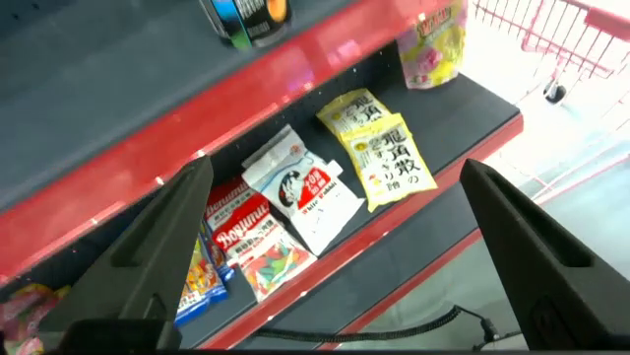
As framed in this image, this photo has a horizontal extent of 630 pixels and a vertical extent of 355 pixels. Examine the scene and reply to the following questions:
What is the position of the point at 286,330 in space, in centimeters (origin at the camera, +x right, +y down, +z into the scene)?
(-7.7, 40.6, 91.0)

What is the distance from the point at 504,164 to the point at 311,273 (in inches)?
32.60

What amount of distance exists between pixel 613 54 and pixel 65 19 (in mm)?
793

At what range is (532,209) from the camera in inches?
3.89

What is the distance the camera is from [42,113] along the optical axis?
272mm

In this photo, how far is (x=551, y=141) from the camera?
3.843 ft

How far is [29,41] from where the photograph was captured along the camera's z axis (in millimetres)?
367

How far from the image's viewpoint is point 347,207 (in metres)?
0.611

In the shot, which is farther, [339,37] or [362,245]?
[362,245]

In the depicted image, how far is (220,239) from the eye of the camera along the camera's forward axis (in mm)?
608

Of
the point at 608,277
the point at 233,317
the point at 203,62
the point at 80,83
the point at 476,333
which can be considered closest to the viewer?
the point at 608,277

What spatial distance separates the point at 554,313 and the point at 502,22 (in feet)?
2.464

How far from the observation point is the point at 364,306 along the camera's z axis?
2.991ft

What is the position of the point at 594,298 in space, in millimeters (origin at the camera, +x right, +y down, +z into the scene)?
(62, 25, 72)

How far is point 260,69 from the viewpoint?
9.56 inches

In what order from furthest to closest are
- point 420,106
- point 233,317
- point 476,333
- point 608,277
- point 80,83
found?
1. point 476,333
2. point 420,106
3. point 233,317
4. point 80,83
5. point 608,277

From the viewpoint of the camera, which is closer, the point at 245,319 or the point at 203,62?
the point at 203,62

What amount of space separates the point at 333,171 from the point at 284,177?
0.313 feet

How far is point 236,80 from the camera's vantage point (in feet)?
0.785

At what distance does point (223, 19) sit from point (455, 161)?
1.743ft

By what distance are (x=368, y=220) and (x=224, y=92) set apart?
0.424 m

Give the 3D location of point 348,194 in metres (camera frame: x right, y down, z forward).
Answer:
(0.066, 0.018, 0.619)

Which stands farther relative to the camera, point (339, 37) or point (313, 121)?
point (313, 121)
